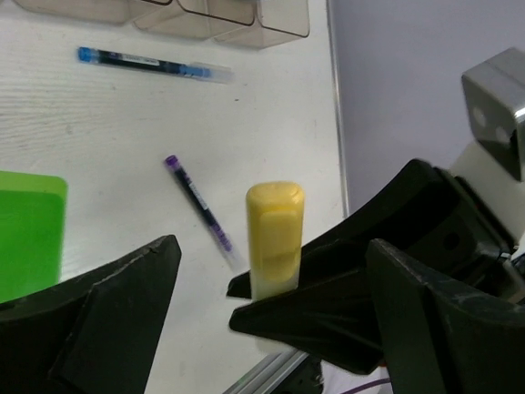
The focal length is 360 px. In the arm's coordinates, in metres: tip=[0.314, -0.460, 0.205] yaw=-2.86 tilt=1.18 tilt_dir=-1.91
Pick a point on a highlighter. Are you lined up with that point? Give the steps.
Highlighter: at (274, 238)
Going straight down, the gripper lands at: (258, 244)
Gap right in the image ≈ 0.000 m
Gap up in the image ≈ 0.003 m
Image right, in the arm's axes = (cos(yaw), sin(yaw)) = (cos(-2.86), sin(-2.86)) = (-0.961, -0.278)
Image up, in the arm's axes = (-sin(yaw), cos(yaw)) = (0.278, -0.961)
Move = gap right * image right + gap up * image up = 0.000 * (-0.961, -0.278) + 0.003 * (0.278, -0.961) = (0.001, -0.003) m
New position = tip + move = (0.314, -0.460) + (0.001, -0.003) = (0.315, -0.463) m
Distance to move = sqrt(0.001^2 + (-0.003)^2) = 0.003 m
Lined up (within 0.02 m)? 0.003 < 0.02, so yes
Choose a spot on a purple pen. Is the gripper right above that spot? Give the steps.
Purple pen: at (196, 202)
Going straight down, the gripper lands at: (258, 244)
Gap right in the image ≈ 0.099 m (as if seen from straight overhead; perspective puts the point's pixel left of the landing spot)
Gap up in the image ≈ 0.014 m
Image right, in the arm's axes = (cos(yaw), sin(yaw)) = (cos(-2.86), sin(-2.86)) = (-0.961, -0.278)
Image up, in the arm's axes = (-sin(yaw), cos(yaw)) = (0.278, -0.961)
Move = gap right * image right + gap up * image up = 0.099 * (-0.961, -0.278) + 0.014 * (0.278, -0.961) = (-0.091, -0.041) m
New position = tip + move = (0.314, -0.460) + (-0.091, -0.041) = (0.223, -0.501) m
Distance to move = sqrt((-0.091)^2 + (-0.041)^2) = 0.100 m
Lined up (within 0.02 m)? 0.100 >= 0.02, so no
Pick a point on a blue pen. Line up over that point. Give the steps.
Blue pen: at (150, 63)
Going straight down, the gripper lands at: (258, 244)
Gap right in the image ≈ 0.050 m (as if seen from straight overhead; perspective puts the point's pixel left of the landing spot)
Gap up in the image ≈ 0.126 m
Image right, in the arm's axes = (cos(yaw), sin(yaw)) = (cos(-2.86), sin(-2.86)) = (-0.961, -0.278)
Image up, in the arm's axes = (-sin(yaw), cos(yaw)) = (0.278, -0.961)
Move = gap right * image right + gap up * image up = 0.050 * (-0.961, -0.278) + 0.126 * (0.278, -0.961) = (-0.013, -0.135) m
New position = tip + move = (0.314, -0.460) + (-0.013, -0.135) = (0.301, -0.595) m
Distance to move = sqrt((-0.013)^2 + (-0.135)^2) = 0.136 m
Lined up before the move (within 0.02 m)? 0.136 >= 0.02, so no
